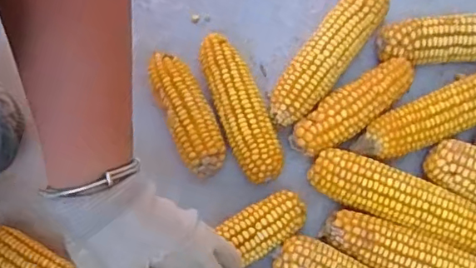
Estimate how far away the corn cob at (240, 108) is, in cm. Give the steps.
Edges: (211, 32), (268, 181)
True size ≈ 14.8 cm
Size in the image = √((268 − 211)² + (181 − 32)²) = 160 px
Focal length ≈ 530 px
Distance = focal length × true size / size in the image = 530 × 14.8 / 160 = 49.0 cm
